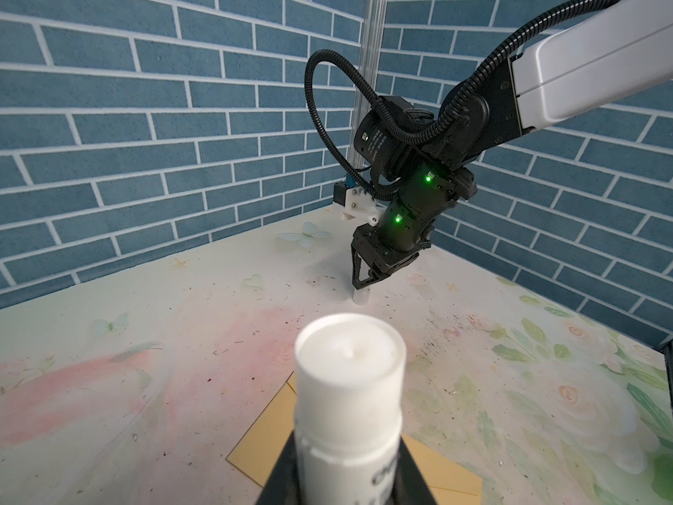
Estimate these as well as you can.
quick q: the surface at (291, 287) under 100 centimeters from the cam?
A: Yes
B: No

A

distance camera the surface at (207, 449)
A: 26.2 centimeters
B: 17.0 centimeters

A

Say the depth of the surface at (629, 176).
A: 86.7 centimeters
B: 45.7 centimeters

B

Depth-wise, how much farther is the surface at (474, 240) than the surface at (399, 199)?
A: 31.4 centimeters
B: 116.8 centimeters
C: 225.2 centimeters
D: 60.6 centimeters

A

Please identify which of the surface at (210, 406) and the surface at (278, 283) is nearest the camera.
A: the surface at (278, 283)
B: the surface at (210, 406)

B

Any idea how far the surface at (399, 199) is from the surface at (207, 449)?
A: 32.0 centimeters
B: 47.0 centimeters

A

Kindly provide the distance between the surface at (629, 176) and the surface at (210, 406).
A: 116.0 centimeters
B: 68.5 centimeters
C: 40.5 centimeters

B

